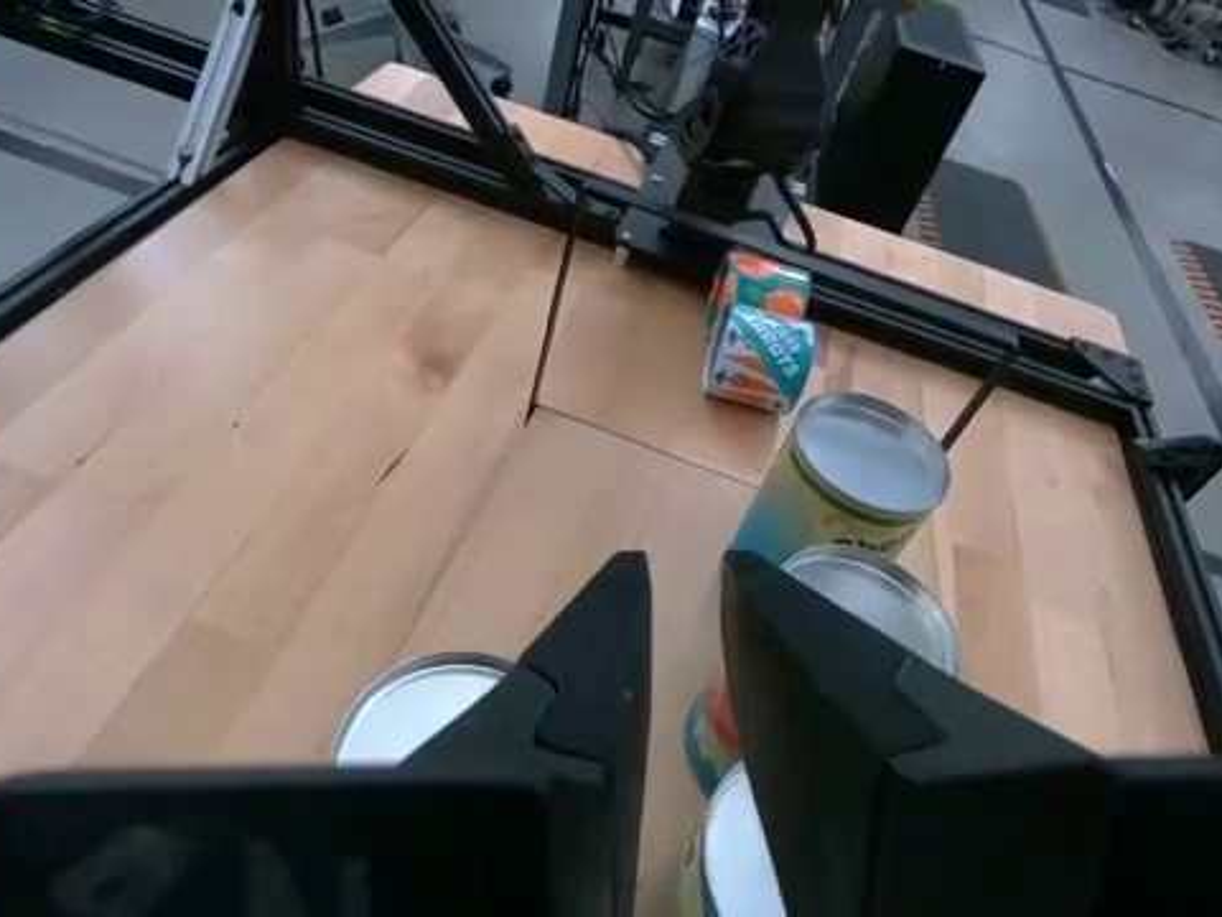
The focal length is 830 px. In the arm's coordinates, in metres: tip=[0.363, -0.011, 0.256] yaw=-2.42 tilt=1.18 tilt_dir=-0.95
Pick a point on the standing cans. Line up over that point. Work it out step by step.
Standing cans: pixel (866, 472)
Where the gripper would land: below the picture
Offset right in the picture ≈ 0.121 m
Offset up in the picture ≈ 0.171 m
Picture right, in the arm's axes = (cos(yaw), sin(yaw)) = (cos(-2.42), sin(-2.42)) = (-0.751, -0.661)
Picture up, in the arm's axes = (-sin(yaw), cos(yaw)) = (0.661, -0.751)
Move = offset right × picture right + offset up × picture up = 0.121 × (-0.751, -0.661) + 0.171 × (0.661, -0.751) = (0.022, -0.208) m
New position = tip + move = (0.363, -0.011) + (0.022, -0.208) = (0.385, -0.219) m
Distance to move = √(0.022² + (-0.208)²) = 0.209 m
Lined up already (within 0.02 m)? 0.209 ≥ 0.02, so no
